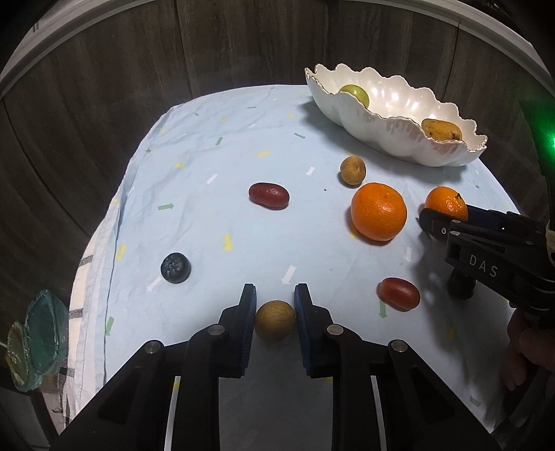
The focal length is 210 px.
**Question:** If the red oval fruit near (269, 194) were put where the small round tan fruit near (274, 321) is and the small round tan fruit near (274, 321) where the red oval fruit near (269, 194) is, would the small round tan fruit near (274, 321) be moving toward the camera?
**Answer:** no

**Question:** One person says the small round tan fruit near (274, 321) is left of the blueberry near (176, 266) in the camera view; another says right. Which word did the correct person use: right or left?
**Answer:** right

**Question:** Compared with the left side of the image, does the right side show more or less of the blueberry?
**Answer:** less

